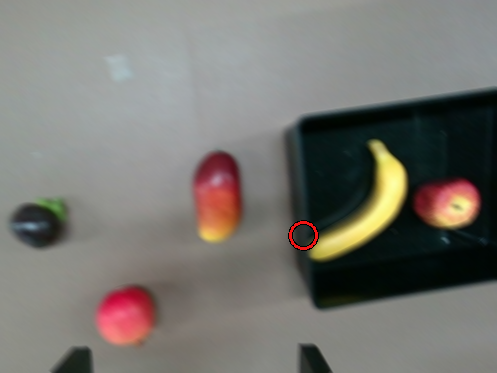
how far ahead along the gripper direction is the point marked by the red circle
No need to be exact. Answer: 0.27 metres
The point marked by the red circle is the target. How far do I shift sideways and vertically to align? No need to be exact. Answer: 0.11 metres to the right, then 0.02 metres up
